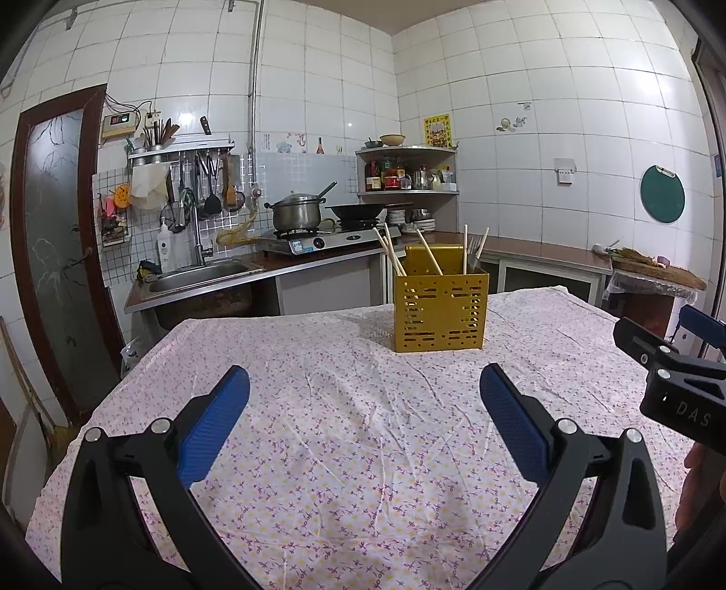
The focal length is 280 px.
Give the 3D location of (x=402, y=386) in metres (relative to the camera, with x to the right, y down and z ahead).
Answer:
(0.054, 0.131, 0.361)

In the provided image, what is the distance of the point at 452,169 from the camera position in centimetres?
189.3

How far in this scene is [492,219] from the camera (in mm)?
1789

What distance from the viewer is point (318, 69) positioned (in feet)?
5.026

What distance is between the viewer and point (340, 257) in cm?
125.3

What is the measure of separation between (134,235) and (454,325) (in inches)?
59.13

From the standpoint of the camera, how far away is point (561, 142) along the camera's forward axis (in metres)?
1.250

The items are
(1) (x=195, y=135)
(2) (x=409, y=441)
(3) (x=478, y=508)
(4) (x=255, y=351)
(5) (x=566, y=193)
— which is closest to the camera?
(3) (x=478, y=508)

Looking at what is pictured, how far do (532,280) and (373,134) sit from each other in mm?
1611

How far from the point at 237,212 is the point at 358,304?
0.852 meters

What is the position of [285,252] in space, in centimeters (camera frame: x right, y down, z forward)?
(-34.0, -16.6, 120.3)

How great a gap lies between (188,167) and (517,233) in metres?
2.039

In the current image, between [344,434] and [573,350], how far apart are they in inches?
15.97

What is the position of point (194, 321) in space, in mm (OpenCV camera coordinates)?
(-398, 76, 578)

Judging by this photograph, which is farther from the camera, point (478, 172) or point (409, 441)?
point (478, 172)

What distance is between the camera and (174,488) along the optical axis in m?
0.037

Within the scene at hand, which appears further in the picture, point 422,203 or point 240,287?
point 422,203

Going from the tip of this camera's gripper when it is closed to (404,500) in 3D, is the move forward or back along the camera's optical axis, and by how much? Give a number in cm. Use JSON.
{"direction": "forward", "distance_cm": 6.3}

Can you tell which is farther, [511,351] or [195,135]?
[195,135]

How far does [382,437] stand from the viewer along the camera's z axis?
0.273 metres

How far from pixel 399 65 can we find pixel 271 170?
1633mm

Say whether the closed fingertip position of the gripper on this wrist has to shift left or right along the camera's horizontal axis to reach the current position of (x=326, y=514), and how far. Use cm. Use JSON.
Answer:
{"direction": "left", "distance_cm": 3.0}

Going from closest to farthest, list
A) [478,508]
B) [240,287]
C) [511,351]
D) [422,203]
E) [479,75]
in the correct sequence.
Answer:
1. [478,508]
2. [511,351]
3. [240,287]
4. [479,75]
5. [422,203]

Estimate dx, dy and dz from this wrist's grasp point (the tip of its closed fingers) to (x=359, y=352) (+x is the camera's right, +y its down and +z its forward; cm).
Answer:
(-0.5, 6.8, 32.1)

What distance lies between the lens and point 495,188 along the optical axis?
1711mm

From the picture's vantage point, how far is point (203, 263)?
1.235 m

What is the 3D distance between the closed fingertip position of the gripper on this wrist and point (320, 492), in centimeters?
17.1
